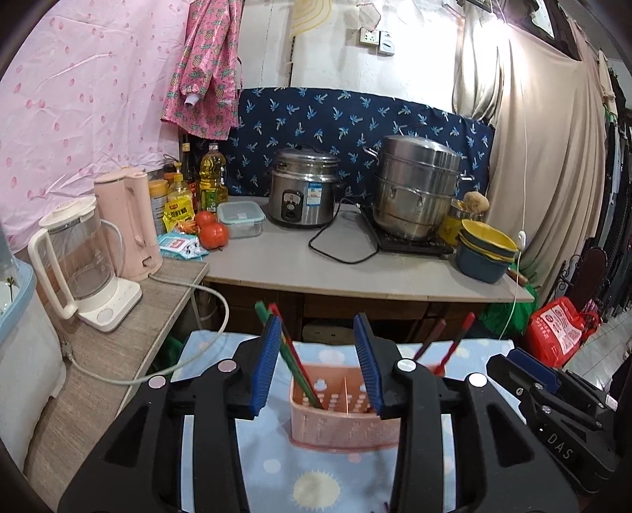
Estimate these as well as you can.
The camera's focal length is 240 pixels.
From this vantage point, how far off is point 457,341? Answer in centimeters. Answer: ~24.8 cm
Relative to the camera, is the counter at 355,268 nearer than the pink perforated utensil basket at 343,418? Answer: nope
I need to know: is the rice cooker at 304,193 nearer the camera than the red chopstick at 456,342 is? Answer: nope
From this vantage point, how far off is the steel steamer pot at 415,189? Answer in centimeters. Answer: ~66.6 cm
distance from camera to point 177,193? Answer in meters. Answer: ~0.665 m
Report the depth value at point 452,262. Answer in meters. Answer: ~0.762 m
